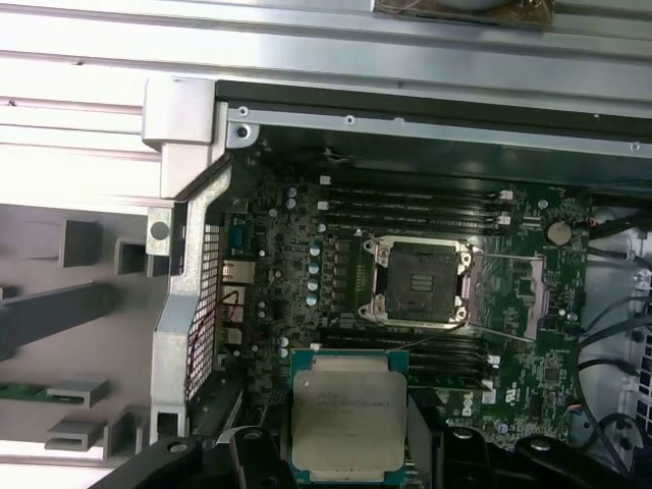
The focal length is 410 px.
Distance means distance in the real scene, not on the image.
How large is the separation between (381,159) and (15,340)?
271 mm

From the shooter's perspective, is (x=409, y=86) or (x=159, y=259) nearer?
(x=159, y=259)

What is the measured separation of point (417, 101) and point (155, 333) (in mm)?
165

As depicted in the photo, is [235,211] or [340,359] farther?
[235,211]

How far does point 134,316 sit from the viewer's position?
35.3 centimetres

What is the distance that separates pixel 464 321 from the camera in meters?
0.342

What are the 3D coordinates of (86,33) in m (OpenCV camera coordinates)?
(-0.209, -0.190, 0.349)

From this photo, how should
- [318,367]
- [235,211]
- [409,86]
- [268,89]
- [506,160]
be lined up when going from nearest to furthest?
1. [318,367]
2. [268,89]
3. [506,160]
4. [235,211]
5. [409,86]

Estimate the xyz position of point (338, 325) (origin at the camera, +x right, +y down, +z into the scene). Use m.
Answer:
(0.012, 0.064, 0.345)

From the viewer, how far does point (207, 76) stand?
1.159 ft

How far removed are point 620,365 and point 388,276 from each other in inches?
8.85

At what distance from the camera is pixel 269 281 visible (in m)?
0.342

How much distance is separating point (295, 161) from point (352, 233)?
0.249 feet

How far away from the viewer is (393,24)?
0.359m

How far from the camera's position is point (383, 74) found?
0.360 m

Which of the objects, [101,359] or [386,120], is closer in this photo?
[386,120]

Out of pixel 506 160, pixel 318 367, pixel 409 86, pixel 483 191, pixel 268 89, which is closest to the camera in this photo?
pixel 318 367

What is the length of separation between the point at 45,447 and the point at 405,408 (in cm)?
33.5

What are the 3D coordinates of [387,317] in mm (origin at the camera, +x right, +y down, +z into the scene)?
(54, 57, 344)

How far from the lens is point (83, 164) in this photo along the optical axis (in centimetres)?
35.3

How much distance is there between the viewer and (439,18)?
361mm

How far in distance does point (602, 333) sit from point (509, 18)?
27.9cm

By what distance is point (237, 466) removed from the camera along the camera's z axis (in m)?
0.096
